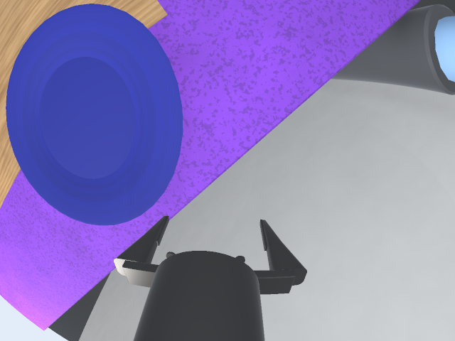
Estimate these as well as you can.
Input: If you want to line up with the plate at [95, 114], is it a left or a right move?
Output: left
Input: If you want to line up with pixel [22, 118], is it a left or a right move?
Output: left
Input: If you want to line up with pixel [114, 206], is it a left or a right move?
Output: left
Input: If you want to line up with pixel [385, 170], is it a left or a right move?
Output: right
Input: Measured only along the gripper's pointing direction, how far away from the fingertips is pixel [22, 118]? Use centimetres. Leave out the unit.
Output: 0.7
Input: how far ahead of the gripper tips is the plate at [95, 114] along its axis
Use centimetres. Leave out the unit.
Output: 1.7
